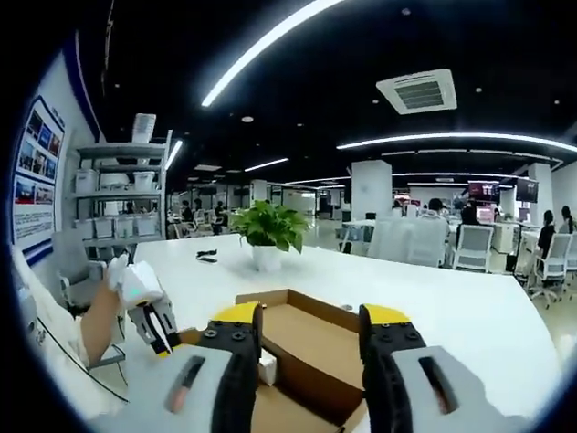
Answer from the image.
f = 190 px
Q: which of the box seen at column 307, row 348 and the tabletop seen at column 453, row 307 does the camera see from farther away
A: The tabletop.
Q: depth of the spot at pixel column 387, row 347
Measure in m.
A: 0.057 meters.
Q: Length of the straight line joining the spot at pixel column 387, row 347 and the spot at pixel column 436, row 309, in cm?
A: 58.7 centimeters.
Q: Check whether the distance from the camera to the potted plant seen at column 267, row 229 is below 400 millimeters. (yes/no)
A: No.
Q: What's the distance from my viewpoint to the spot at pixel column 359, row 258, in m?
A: 1.075 meters.
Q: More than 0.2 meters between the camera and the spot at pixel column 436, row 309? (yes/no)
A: Yes.
